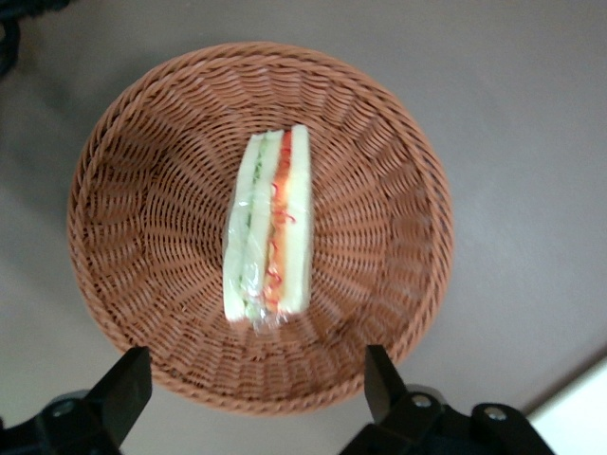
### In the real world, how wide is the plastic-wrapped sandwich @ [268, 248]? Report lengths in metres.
Probably around 0.05 metres.

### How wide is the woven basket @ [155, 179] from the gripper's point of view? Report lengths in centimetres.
About 29 centimetres.

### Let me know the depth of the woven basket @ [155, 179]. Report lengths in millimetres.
Maybe 311 millimetres.

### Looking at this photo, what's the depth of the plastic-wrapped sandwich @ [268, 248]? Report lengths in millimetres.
Estimated at 226 millimetres.

